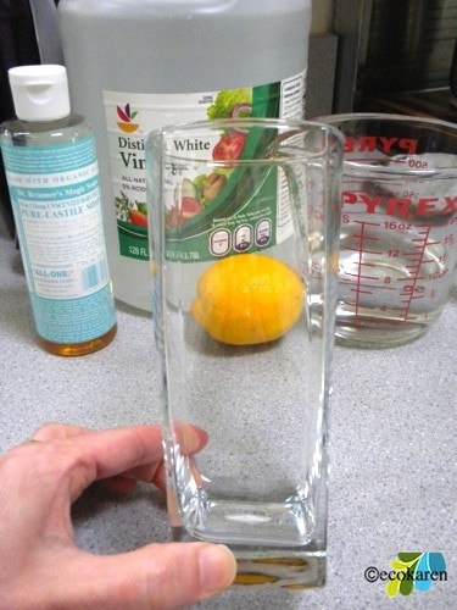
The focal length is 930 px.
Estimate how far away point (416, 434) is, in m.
0.695
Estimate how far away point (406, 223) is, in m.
0.765
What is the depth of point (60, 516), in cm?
55.5
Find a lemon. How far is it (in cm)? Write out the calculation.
Pixel: (247, 299)
Endpoints: (190, 306), (302, 293)
Size in the image = sqrt((302 - 190)^2 + (306 - 293)^2) = 113 px
Actual size ≈ 7.2 cm
Depth = focal length * actual size / size in the image = 930 * 7.2 / 113 = 59.3 cm
